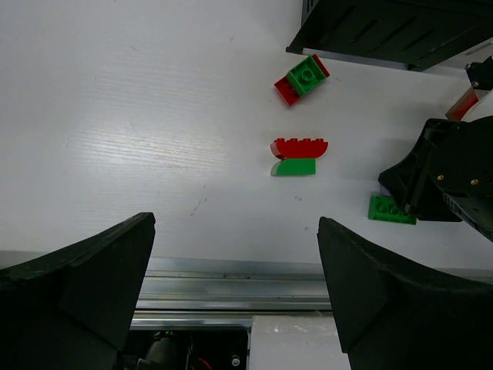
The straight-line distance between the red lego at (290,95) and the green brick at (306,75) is 3 centimetres.
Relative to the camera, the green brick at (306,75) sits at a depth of 35 centimetres.
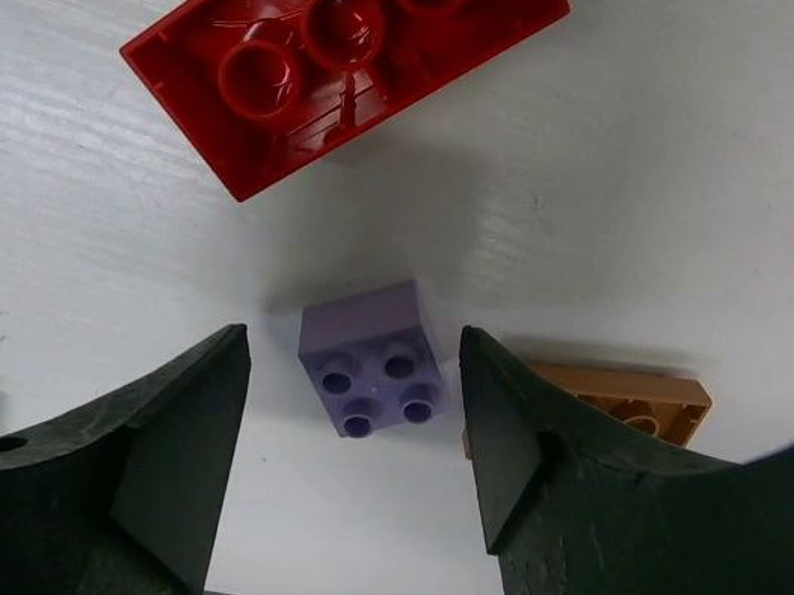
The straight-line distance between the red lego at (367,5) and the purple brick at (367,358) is 8 centimetres.
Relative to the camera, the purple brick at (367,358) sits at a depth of 14 centimetres.
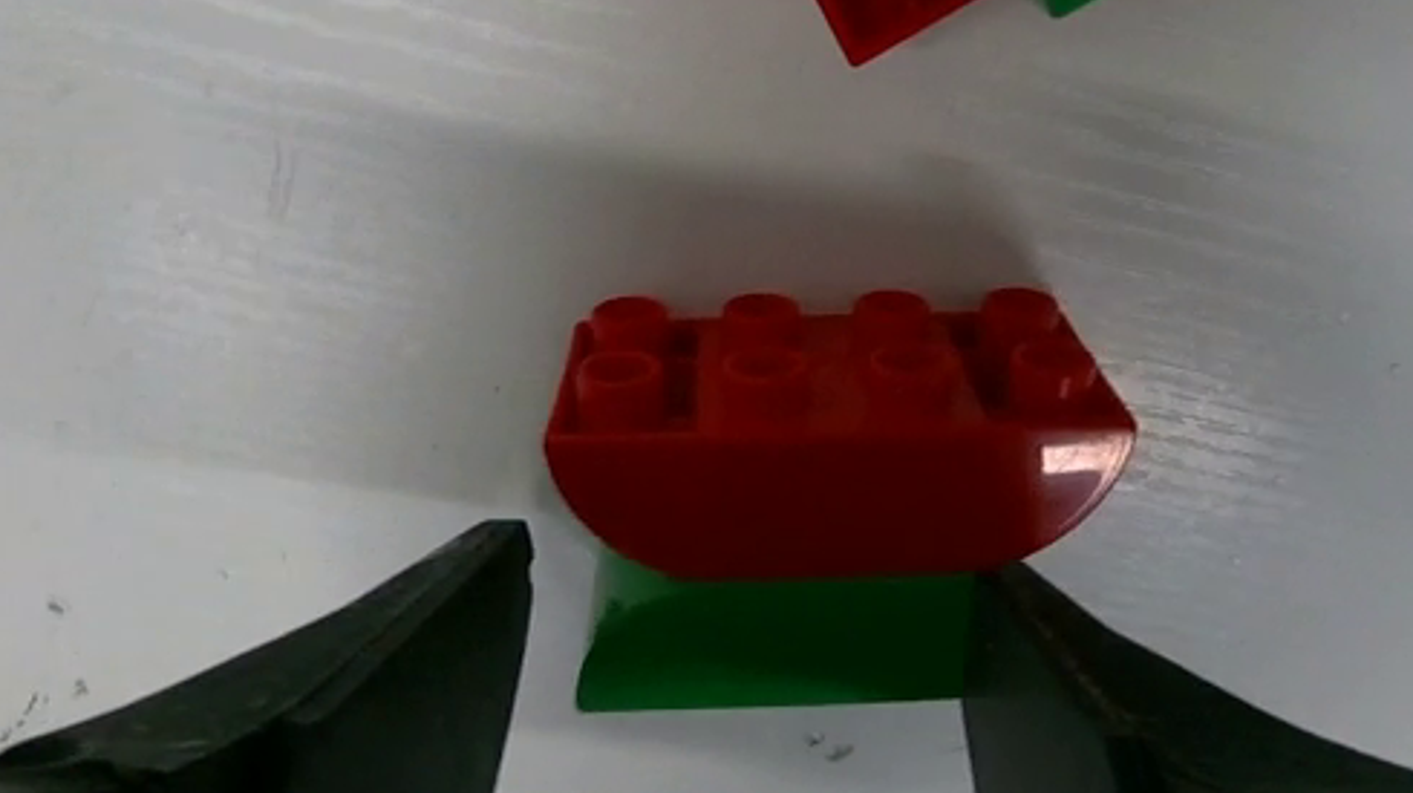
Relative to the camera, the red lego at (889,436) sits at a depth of 12 centimetres.
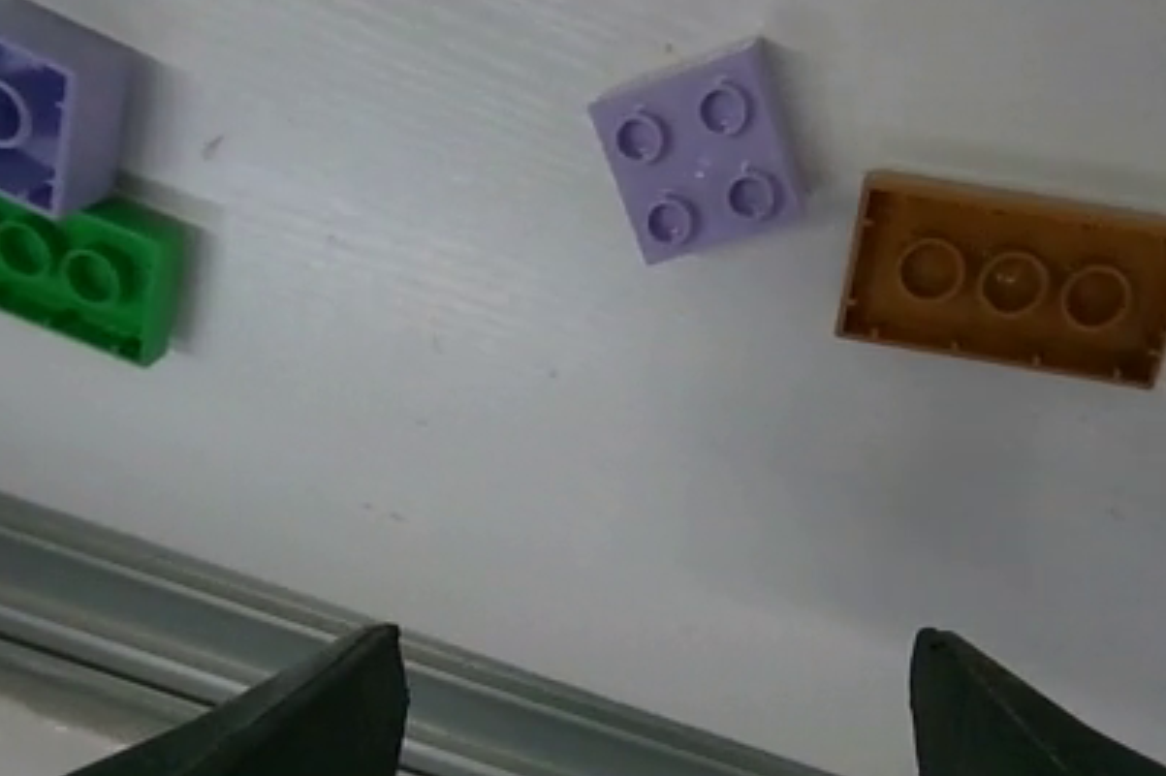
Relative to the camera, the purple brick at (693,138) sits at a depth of 21 centimetres.
